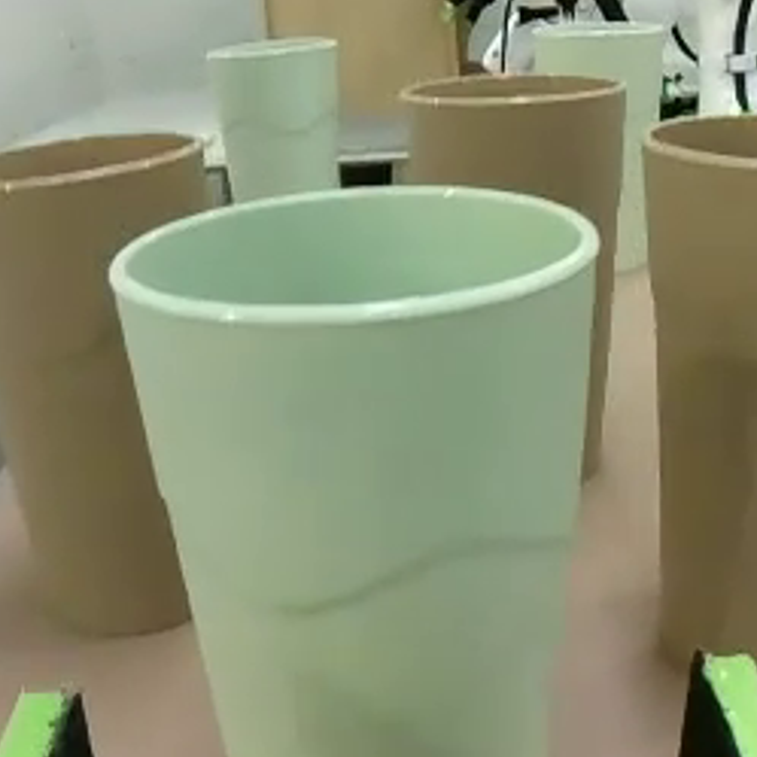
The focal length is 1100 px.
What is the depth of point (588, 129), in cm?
38.0
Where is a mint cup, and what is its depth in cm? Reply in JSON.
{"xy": [357, 360], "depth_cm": 16.0}
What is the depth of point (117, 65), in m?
3.46
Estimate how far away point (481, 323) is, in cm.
16.1
